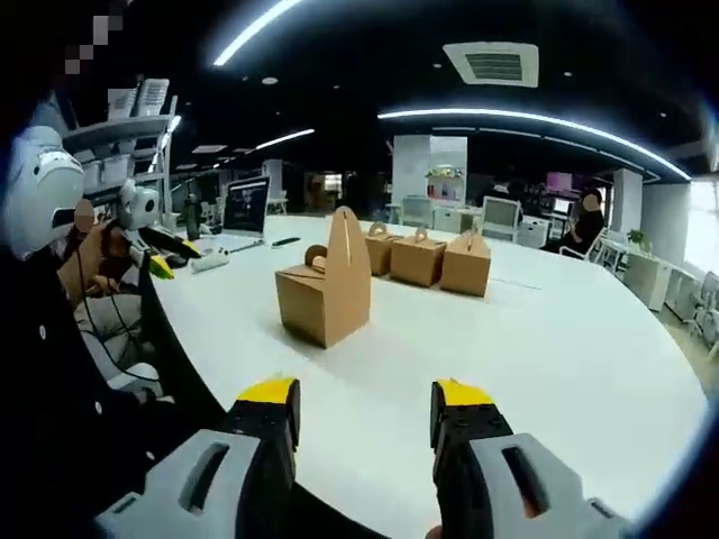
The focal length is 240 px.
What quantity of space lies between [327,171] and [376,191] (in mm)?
1263

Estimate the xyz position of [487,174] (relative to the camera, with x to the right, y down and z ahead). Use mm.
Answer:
(2577, -2051, 4235)

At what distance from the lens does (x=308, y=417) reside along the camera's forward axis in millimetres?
187

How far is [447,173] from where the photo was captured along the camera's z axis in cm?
376.9

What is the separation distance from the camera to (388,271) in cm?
55.1

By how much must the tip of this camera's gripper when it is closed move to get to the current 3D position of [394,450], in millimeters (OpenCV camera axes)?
(13, 94, 26)

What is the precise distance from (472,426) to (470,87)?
3.634m

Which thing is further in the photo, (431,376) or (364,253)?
(364,253)

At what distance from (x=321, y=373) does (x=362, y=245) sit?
16.7 centimetres

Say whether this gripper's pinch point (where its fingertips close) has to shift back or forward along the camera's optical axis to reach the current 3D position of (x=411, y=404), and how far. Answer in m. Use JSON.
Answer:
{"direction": "forward", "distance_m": 0.077}

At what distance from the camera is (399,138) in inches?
201.25

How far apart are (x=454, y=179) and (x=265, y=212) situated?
12.393 feet

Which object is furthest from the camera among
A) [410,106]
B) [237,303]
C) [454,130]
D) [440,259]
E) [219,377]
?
[454,130]

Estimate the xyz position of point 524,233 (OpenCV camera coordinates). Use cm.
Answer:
(200.9, -48.7, 248.1)

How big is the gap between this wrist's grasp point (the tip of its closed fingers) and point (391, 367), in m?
0.144

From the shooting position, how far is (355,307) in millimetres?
319

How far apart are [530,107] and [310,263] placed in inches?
155.84

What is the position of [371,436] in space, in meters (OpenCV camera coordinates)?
(0.005, 0.143, 0.170)

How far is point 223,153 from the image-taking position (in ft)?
15.227

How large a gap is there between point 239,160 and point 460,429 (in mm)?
6433

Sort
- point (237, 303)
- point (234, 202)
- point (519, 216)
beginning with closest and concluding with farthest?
1. point (237, 303)
2. point (234, 202)
3. point (519, 216)

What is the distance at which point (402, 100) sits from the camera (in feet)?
10.138

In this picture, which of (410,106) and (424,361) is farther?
(410,106)

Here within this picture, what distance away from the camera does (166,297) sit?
0.387 m

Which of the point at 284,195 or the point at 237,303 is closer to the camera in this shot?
the point at 237,303

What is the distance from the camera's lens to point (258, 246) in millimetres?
805

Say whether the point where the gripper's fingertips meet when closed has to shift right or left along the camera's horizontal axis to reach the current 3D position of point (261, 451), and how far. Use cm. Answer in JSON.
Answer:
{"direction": "left", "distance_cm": 4.2}
